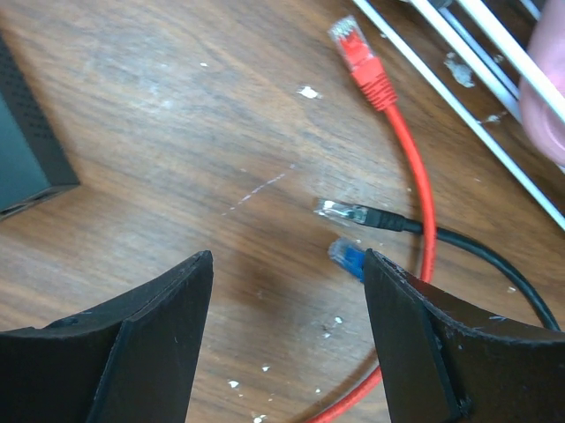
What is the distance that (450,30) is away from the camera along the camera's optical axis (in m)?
0.121

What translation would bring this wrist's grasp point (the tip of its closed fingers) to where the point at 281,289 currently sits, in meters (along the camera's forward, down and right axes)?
(0.035, 0.021, -0.003)

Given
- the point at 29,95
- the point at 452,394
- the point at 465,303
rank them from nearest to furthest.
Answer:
the point at 452,394
the point at 465,303
the point at 29,95

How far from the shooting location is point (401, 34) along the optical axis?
0.172 metres

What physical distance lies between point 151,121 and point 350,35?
0.104m

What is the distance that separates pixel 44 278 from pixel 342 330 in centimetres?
16.0

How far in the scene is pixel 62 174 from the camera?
16.2cm

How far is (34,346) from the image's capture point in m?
0.047

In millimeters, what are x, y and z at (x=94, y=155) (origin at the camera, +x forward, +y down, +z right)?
(173, -31, -98)

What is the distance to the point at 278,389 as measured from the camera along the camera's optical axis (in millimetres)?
191

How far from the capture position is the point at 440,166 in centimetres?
18.0

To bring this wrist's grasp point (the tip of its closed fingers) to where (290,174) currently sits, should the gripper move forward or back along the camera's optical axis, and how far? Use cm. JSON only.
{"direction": "forward", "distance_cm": 2.9}

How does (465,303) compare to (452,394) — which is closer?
(452,394)

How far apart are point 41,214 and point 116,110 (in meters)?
0.066

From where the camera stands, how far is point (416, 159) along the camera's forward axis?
17.0cm

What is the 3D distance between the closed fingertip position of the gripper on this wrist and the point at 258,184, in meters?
0.047

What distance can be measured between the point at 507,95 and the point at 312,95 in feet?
0.281

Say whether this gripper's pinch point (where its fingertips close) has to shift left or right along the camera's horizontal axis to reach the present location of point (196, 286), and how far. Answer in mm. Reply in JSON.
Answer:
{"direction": "left", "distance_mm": 32}

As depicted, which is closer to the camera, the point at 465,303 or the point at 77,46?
the point at 465,303

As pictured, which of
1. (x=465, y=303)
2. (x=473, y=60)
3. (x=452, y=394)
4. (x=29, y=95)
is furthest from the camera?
(x=29, y=95)

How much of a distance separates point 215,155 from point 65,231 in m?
0.087

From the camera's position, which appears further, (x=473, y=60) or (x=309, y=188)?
(x=309, y=188)

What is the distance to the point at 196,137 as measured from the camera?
17.4 cm

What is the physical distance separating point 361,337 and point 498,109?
14.0 cm

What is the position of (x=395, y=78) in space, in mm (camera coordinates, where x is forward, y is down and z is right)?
(174, -70, 53)

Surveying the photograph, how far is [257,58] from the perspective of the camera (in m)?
0.171

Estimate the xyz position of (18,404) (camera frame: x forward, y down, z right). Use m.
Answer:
(0.049, 0.027, -0.038)
